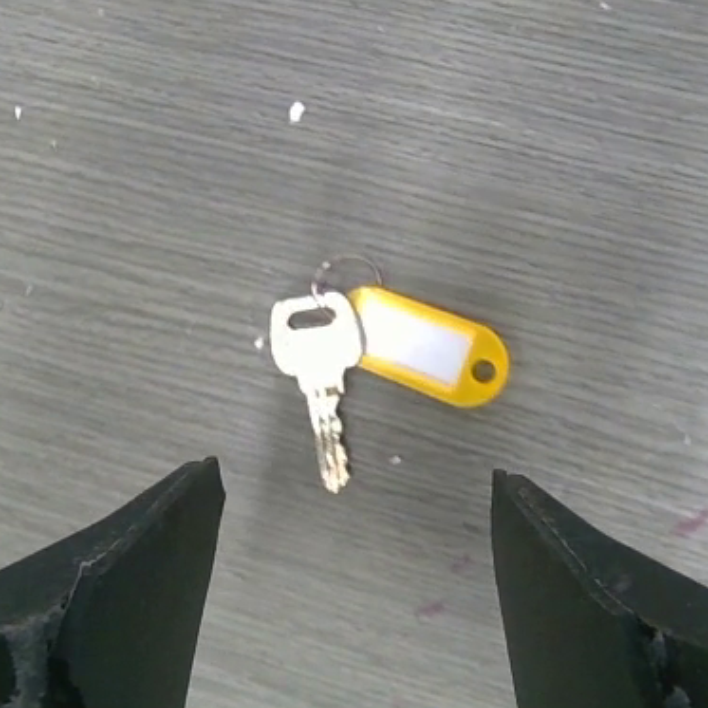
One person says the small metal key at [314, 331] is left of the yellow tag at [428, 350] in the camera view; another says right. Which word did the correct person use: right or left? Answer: left
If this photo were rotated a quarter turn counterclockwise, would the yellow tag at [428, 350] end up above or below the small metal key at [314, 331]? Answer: above
